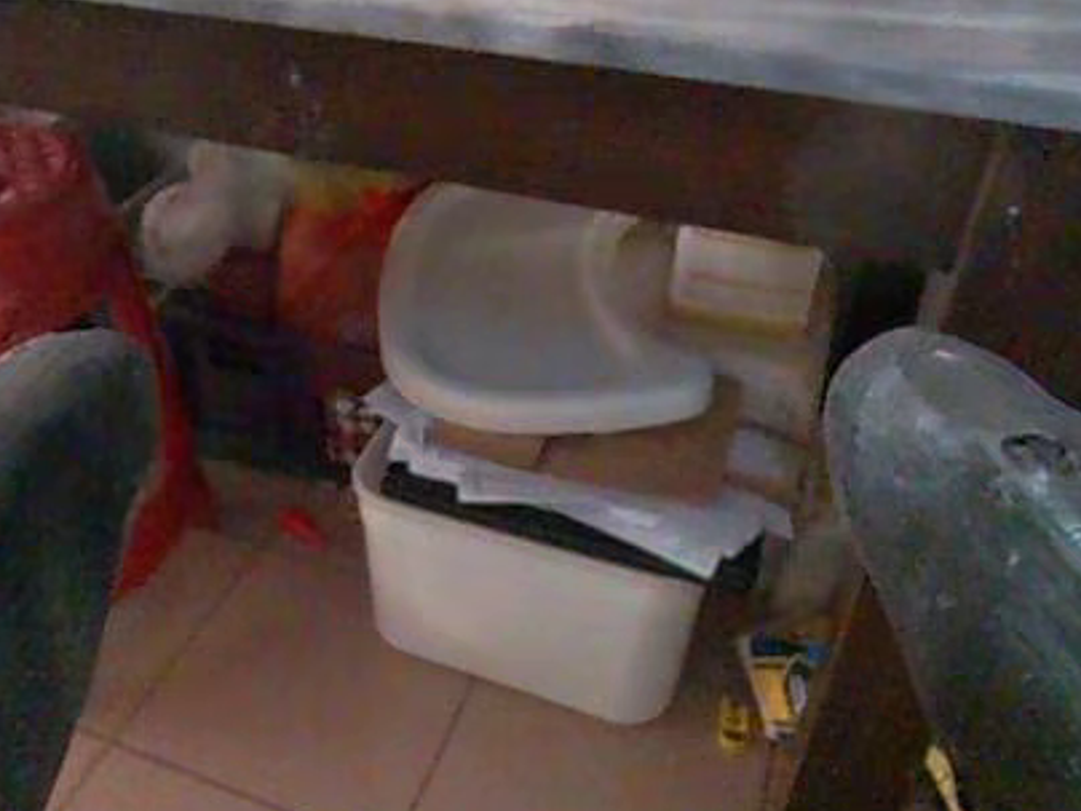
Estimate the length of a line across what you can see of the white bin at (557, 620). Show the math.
Real size ≈ 30.5 cm
Edges: (361, 521), (676, 680)
Size in pixels = √((676 − 361)² + (680 − 521)²) = 353 px
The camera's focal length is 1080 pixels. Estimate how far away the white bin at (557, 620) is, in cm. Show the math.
Depth = focal length × real size ÷ size in pixels = 1080 × 30.5 ÷ 353 = 93.3 cm
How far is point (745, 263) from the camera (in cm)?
97.2
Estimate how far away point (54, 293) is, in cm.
87.6
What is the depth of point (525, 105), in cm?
48.6
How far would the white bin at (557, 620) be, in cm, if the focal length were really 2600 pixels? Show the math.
Depth = focal length × real size ÷ size in pixels = 2600 × 30.5 ÷ 353 = 224.6 cm
